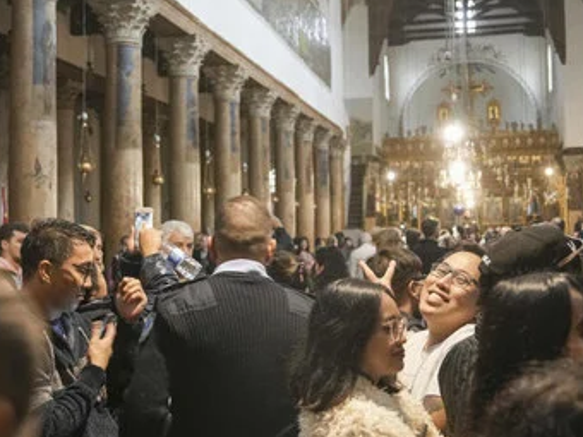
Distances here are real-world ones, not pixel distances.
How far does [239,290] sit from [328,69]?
2877 cm

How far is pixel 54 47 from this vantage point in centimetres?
1112

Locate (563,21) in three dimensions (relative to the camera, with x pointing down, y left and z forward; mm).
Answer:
(-7841, -10798, 37216)

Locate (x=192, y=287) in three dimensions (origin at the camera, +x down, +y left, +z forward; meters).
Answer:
(0.25, 0.36, 3.34)

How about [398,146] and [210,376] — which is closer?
[210,376]

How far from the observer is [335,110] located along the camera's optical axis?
32.9 metres

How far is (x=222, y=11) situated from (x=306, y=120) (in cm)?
924

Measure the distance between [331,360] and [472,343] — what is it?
431mm

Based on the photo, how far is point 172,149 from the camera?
17168mm

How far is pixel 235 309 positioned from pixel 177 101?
46.4 ft

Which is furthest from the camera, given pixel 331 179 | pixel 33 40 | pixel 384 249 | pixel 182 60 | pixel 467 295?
pixel 331 179

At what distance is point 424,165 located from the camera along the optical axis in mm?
35148

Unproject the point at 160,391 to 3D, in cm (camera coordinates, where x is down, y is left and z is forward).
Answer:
(61, 46, 321)

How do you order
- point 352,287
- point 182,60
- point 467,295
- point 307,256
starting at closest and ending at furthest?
point 352,287
point 467,295
point 307,256
point 182,60

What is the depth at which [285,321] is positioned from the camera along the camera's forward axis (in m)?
3.34

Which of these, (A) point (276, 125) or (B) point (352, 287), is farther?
(A) point (276, 125)

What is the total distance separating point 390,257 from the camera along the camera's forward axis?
6.05 meters

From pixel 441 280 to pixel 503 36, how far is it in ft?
153

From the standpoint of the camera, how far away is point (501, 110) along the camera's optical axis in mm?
48107

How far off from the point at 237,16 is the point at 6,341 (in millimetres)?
18997

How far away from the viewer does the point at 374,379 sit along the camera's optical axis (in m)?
2.89

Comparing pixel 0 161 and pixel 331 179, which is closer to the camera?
pixel 0 161

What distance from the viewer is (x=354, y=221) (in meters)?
35.3
